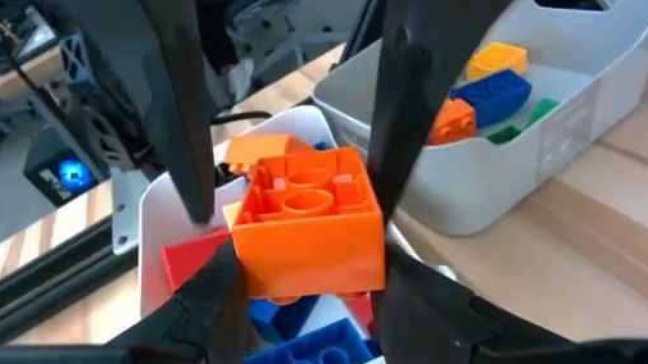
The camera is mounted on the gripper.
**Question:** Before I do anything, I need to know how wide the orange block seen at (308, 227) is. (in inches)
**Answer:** roughly 1.3 inches

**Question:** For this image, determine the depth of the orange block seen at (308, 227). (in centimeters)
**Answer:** Estimated at 8.9 centimeters.

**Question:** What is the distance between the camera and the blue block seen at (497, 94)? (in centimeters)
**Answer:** The blue block seen at (497, 94) sits about 29.9 centimeters away.

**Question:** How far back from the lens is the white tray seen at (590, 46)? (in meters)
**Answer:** It's about 0.295 meters away.

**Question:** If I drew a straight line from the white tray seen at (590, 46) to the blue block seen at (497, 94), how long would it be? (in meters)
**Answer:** approx 0.073 meters

